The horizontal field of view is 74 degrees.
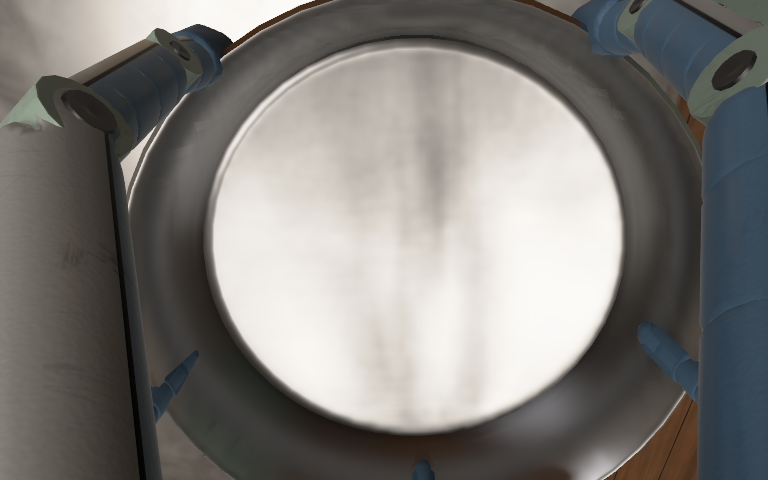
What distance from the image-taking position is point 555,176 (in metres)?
0.182

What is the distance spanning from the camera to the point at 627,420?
173 millimetres

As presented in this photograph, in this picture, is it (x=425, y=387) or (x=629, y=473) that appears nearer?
(x=425, y=387)

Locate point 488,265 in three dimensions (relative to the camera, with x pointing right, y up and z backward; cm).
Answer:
(4.0, -1.0, -19.3)

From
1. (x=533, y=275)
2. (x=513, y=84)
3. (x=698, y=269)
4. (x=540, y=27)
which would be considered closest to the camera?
(x=540, y=27)

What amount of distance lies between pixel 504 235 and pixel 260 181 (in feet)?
0.303

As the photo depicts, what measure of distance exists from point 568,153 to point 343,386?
5.03 inches

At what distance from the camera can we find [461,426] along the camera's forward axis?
21.6cm

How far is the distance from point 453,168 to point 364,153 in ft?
0.106

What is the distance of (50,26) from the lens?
13.04 inches

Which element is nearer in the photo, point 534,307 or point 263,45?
point 263,45

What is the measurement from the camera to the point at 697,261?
15.2 centimetres

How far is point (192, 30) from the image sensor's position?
12.7cm

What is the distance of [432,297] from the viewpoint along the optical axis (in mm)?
198

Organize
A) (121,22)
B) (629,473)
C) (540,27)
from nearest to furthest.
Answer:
1. (540,27)
2. (121,22)
3. (629,473)

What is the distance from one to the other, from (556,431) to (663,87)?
10.15 inches

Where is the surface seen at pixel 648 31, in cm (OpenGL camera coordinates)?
(4.9, 3.9, -9.4)

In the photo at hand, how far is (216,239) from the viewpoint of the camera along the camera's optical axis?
0.193m

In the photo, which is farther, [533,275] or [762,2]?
[762,2]

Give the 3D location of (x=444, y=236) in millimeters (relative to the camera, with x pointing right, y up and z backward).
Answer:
(23, 1, -190)

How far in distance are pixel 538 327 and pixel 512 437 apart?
0.149 ft

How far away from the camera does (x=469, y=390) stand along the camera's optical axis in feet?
0.694

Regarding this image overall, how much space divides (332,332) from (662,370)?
0.389 ft
